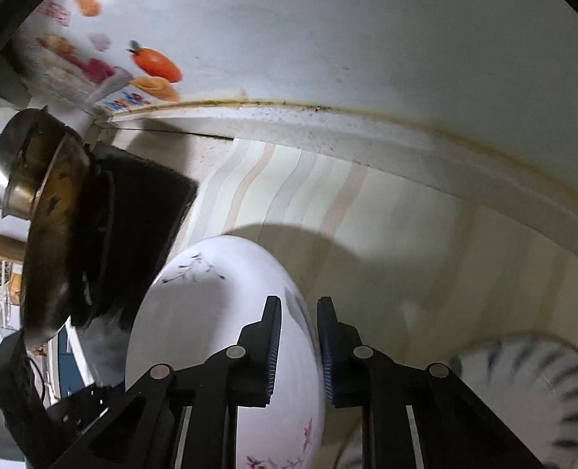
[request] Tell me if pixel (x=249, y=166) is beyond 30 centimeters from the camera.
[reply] No.
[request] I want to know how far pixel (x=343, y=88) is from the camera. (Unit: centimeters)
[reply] Roughly 10.7 centimeters.
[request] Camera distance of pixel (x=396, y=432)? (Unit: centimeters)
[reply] Roughly 4.1 centimeters.
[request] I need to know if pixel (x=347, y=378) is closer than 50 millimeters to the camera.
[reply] No.
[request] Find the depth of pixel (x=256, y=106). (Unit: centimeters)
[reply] Roughly 17.0 centimeters.
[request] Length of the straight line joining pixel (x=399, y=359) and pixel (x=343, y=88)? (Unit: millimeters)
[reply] Roughly 154 millimeters.
